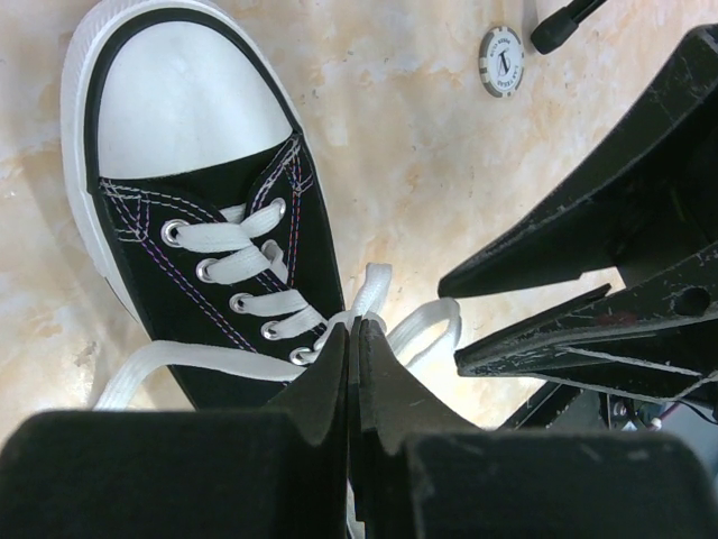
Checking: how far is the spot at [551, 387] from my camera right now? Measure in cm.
roughly 41.0 cm

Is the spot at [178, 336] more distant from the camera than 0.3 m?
no

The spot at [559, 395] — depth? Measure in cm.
roughly 41.9 cm

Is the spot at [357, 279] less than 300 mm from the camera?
yes

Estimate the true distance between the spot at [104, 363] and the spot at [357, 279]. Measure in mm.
roughly 124 mm

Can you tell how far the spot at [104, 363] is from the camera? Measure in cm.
roughly 18.5 cm

